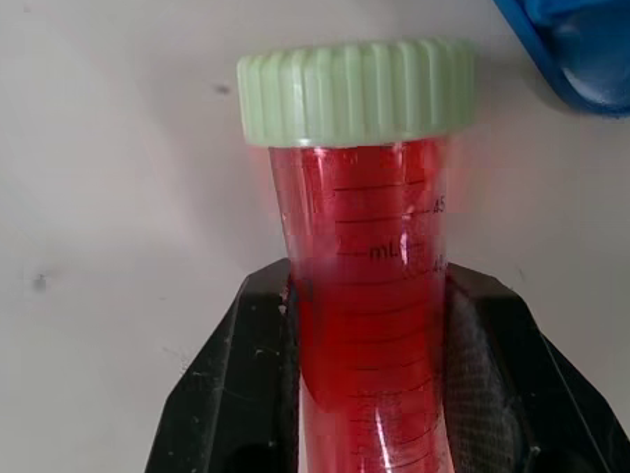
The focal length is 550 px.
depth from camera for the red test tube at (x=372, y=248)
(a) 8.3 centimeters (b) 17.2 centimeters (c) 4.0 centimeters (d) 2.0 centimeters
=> a
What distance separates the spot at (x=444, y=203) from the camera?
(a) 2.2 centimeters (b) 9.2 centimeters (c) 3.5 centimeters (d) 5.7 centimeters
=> b
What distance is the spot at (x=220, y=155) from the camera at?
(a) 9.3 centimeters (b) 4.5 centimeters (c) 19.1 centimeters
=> a
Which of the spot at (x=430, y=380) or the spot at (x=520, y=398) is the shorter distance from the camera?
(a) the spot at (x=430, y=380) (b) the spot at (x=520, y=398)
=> b
